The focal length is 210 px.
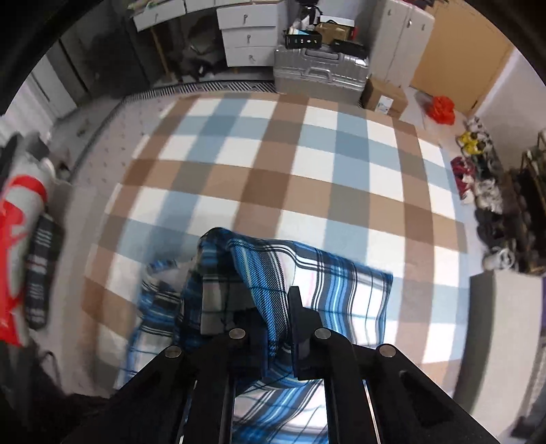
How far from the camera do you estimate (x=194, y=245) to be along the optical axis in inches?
11.36

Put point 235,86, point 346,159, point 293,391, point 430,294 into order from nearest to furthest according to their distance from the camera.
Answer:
point 293,391 < point 430,294 < point 346,159 < point 235,86

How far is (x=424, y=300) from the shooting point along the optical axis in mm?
253

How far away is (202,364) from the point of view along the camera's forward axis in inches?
2.52

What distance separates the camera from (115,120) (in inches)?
39.97

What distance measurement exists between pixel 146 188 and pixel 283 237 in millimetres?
262

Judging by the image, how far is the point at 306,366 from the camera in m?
0.070

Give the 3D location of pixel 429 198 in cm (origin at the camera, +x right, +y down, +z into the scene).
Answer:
(27.4, -6.6, 30.4)

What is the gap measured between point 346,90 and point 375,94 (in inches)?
6.22

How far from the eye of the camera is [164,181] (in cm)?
32.3

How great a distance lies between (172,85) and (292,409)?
178.7 centimetres

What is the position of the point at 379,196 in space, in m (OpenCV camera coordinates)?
(0.163, -0.062, 0.305)

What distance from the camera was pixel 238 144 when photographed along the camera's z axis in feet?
1.115

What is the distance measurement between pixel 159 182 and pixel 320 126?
31.1cm

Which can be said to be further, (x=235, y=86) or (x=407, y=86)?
(x=235, y=86)

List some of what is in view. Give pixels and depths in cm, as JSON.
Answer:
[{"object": "checked blanket", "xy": [273, 178], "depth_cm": 31.7}, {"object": "silver suitcase", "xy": [319, 73], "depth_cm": 75.9}]

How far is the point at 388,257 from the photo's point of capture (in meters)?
0.276

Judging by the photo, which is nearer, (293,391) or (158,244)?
(293,391)
